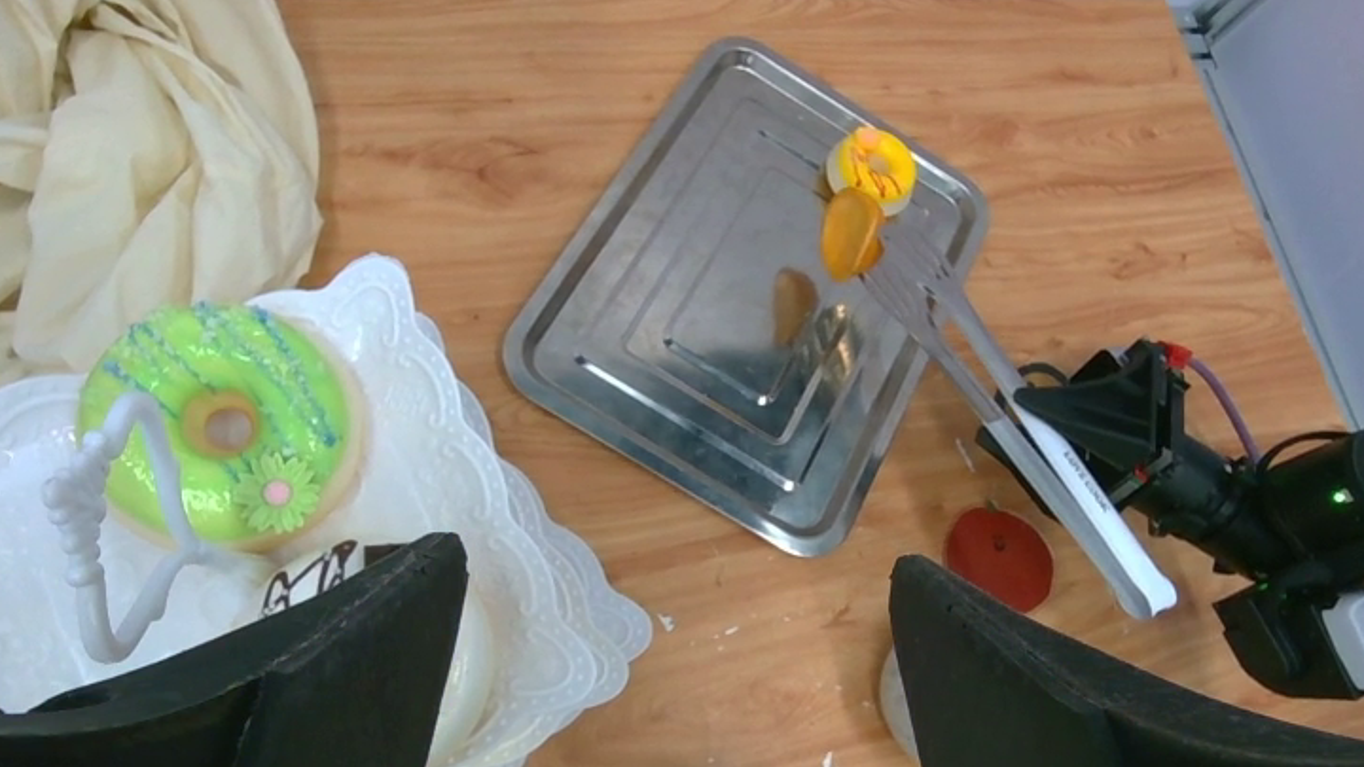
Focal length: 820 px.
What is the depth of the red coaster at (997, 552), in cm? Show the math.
True span ≈ 8.3 cm
Edge pixels: (953, 525), (1050, 583)
Span in pixels = √((1050 - 953)² + (583 - 525)²) = 113 px
Depth = focal length × true span / span in pixels = 820 × 8.3 / 113 = 60.2 cm
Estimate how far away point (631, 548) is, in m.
0.516
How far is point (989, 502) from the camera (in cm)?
58.8
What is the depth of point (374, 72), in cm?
56.1
